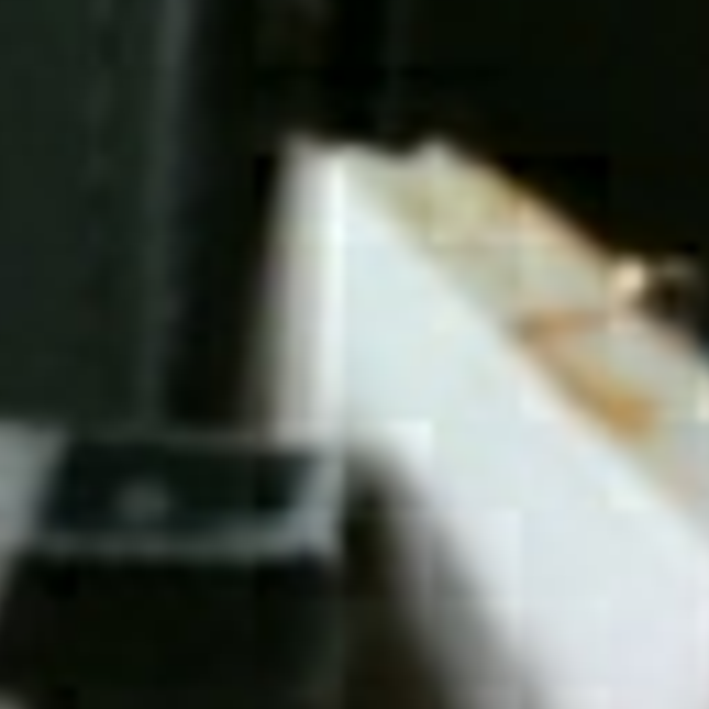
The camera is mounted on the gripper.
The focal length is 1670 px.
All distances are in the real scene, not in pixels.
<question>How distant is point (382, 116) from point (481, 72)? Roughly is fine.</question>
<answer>5 mm</answer>
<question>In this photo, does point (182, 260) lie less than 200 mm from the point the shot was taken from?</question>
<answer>yep</answer>
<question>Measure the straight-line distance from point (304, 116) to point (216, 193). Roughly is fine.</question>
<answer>5 mm</answer>
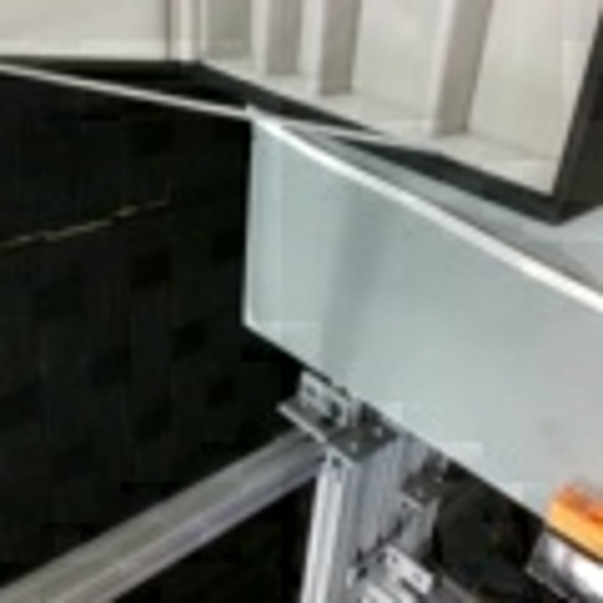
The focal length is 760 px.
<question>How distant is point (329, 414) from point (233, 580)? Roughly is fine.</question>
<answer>430 mm</answer>
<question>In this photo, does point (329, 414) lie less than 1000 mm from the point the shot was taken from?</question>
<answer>yep</answer>
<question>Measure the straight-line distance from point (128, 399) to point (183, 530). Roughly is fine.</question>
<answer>202 mm</answer>
